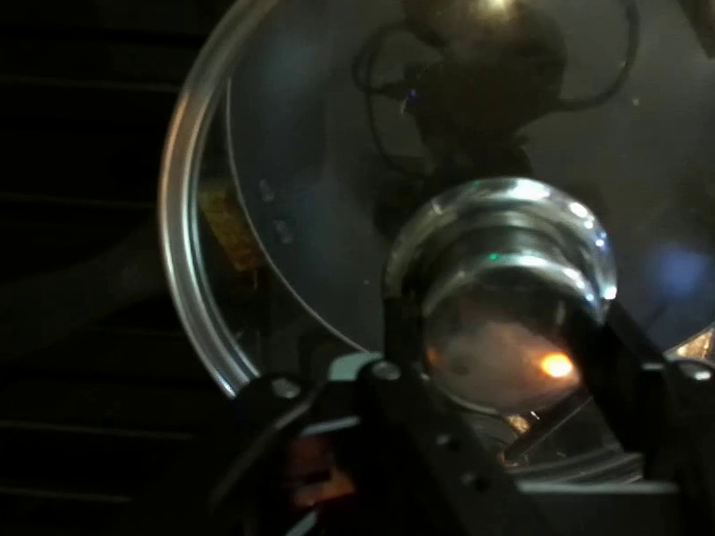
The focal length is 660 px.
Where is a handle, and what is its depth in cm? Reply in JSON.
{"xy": [18, 317], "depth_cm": 24.7}
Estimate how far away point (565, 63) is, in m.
0.172
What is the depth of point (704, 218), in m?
0.187
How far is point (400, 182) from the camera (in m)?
0.189
